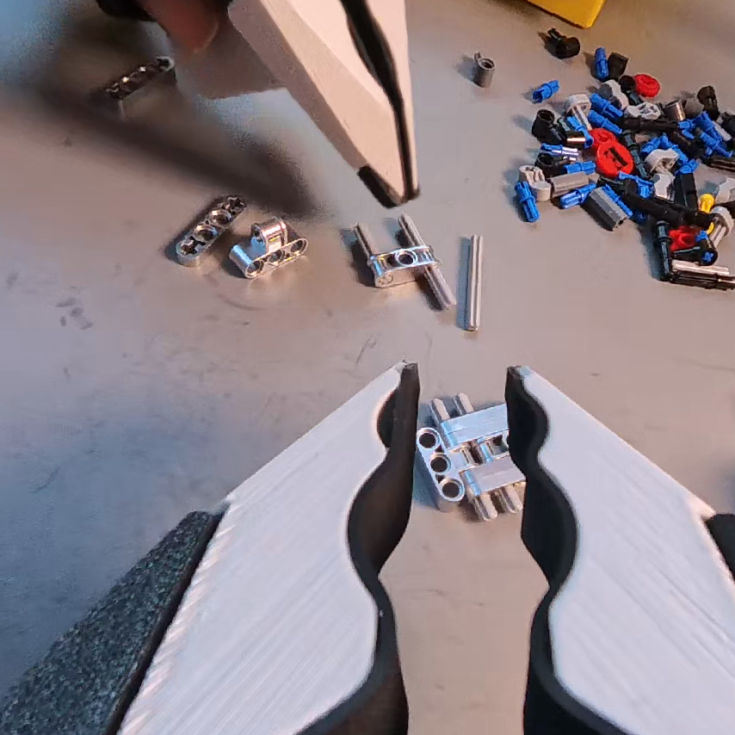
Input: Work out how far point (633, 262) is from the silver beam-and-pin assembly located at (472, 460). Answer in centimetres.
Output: ~11.2cm
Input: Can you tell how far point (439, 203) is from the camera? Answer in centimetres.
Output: ~25.6cm
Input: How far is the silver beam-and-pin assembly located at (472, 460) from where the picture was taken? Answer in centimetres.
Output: ~19.1cm
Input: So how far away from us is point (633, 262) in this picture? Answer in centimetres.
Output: ~25.1cm
